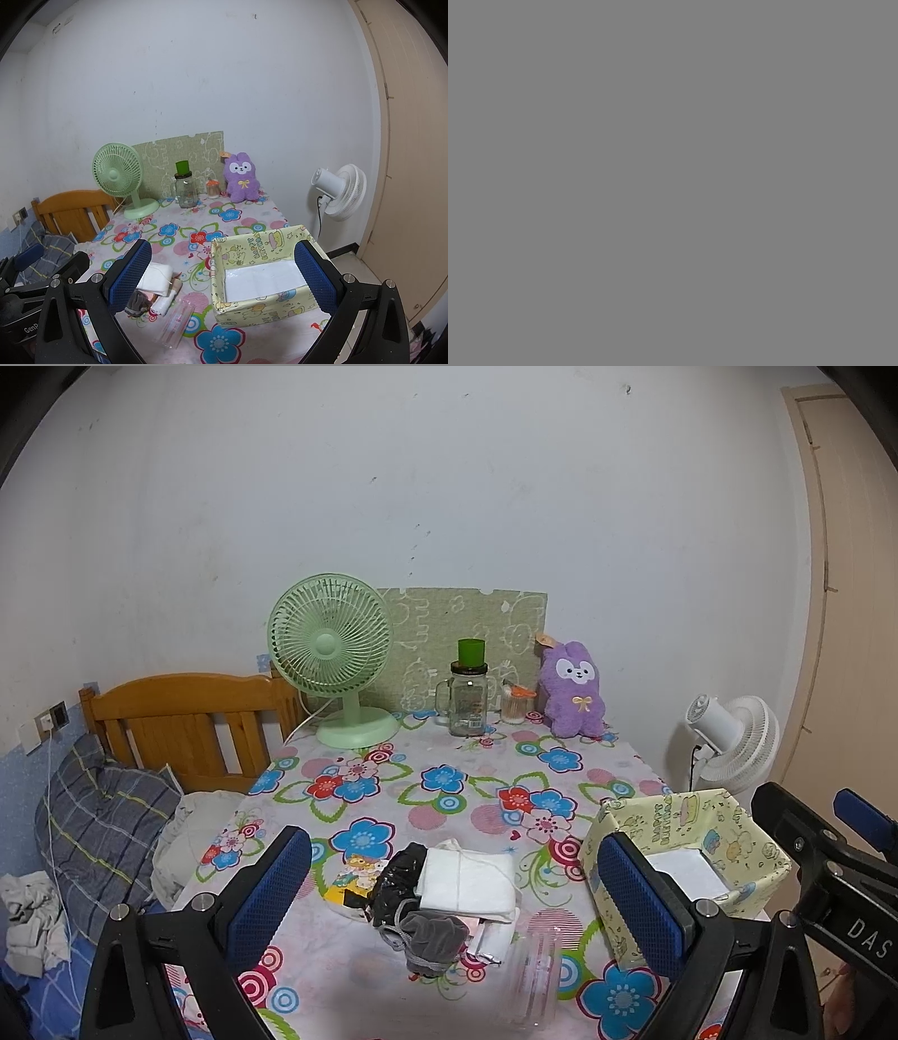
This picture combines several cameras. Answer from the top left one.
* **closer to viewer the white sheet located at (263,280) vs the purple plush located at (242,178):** the white sheet
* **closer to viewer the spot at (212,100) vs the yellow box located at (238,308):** the yellow box located at (238,308)
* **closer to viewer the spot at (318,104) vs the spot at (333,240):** the spot at (318,104)
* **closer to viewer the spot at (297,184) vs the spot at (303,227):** the spot at (303,227)
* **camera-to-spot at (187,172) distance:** 652 mm
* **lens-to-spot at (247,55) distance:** 595 mm
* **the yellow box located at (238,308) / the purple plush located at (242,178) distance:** 538 mm
